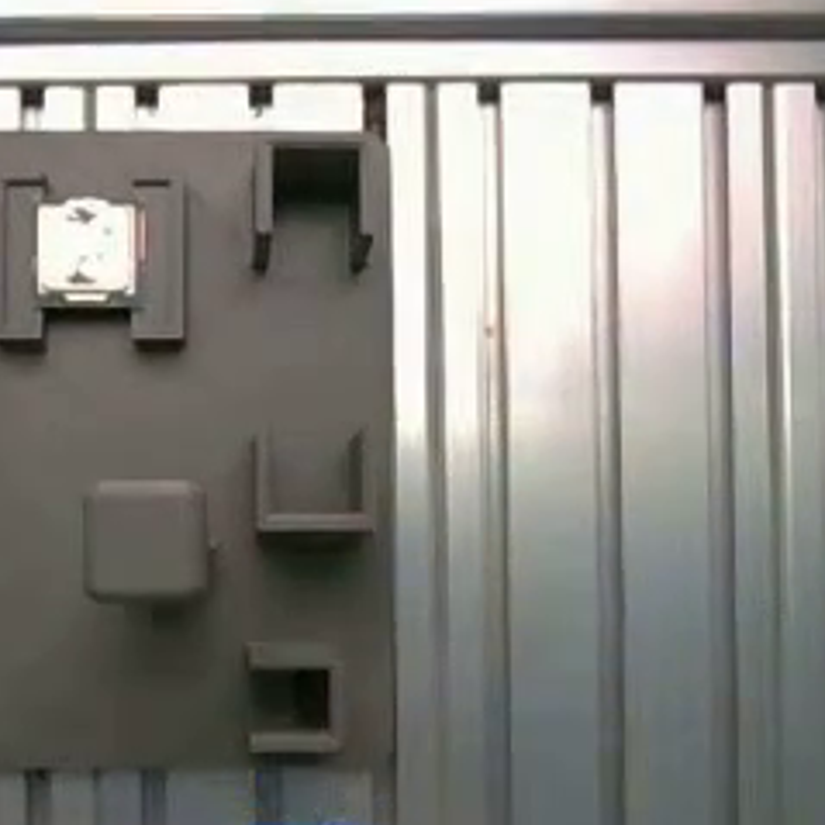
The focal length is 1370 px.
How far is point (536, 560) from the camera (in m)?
0.48
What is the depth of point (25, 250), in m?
0.46
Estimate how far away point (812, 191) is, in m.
0.48
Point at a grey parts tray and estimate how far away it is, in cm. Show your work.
Pixel: (91, 360)
Opposite edges: (88, 136), (88, 764)
Span in pixels = 764 − 136 = 628 px
Actual span ≈ 21.5 cm
Distance = focal length × actual span / span in pixels = 1370 × 21.5 / 628 = 46.9 cm
